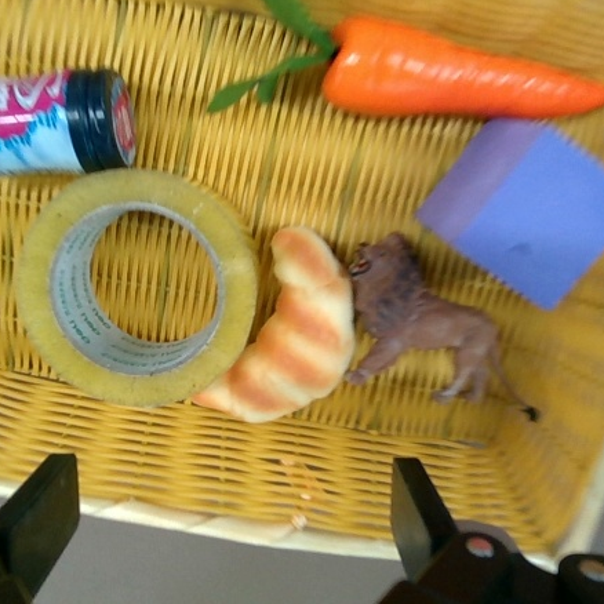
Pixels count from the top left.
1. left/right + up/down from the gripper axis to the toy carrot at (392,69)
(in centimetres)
right by 6.4 centimeters, up by 14.2 centimeters
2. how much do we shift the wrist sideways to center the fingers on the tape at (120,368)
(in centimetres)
left by 6.3 centimeters
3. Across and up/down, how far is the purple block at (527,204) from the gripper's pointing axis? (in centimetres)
right by 11.9 centimeters, up by 8.2 centimeters
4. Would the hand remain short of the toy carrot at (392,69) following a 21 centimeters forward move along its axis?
no
